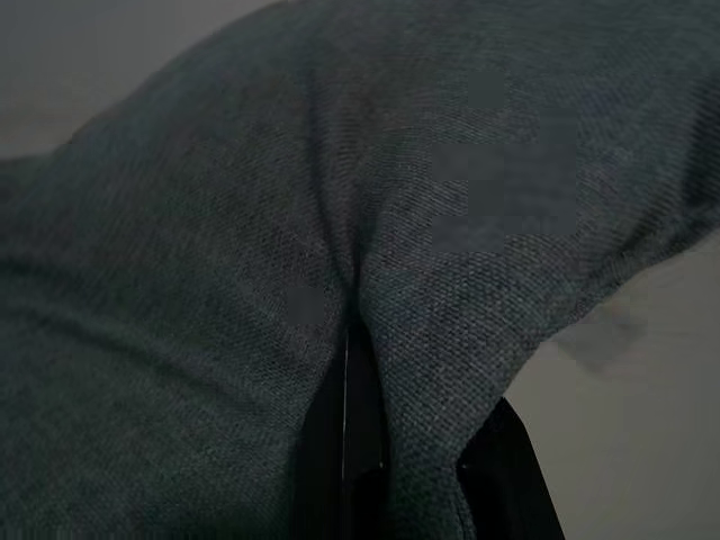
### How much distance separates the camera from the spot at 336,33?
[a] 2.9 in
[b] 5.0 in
b

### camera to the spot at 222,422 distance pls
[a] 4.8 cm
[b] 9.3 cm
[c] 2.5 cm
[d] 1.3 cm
b

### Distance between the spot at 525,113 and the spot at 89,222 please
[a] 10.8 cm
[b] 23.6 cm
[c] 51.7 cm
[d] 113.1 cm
a

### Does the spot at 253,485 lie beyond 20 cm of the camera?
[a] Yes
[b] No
b

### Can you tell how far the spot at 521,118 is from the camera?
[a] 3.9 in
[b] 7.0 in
a

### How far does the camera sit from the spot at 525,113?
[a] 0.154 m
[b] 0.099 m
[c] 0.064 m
b

